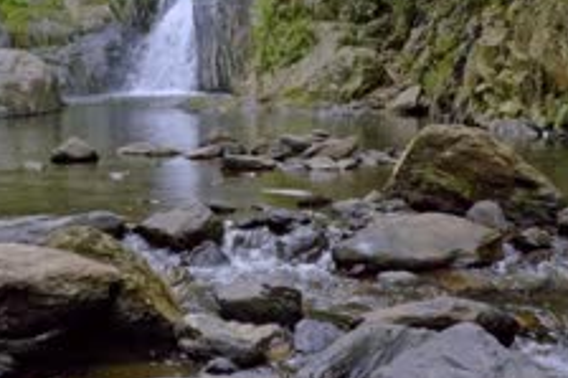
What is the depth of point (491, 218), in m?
6.152
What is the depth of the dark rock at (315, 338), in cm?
404.3
